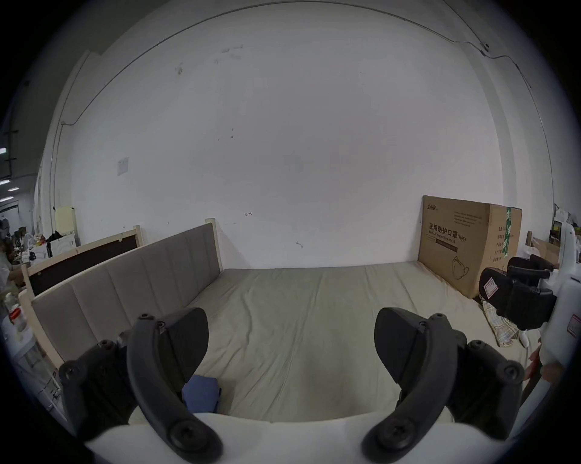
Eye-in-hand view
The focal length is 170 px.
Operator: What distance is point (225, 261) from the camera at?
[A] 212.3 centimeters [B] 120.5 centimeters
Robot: [B] 120.5 centimeters
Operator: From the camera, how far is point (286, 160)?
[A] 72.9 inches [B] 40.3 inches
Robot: [B] 40.3 inches
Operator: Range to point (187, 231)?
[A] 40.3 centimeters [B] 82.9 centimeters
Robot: [B] 82.9 centimeters
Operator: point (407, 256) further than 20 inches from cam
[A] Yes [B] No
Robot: [A] Yes
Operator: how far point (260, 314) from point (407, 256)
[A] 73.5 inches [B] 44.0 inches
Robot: [B] 44.0 inches
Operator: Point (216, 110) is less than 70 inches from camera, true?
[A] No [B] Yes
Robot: [B] Yes
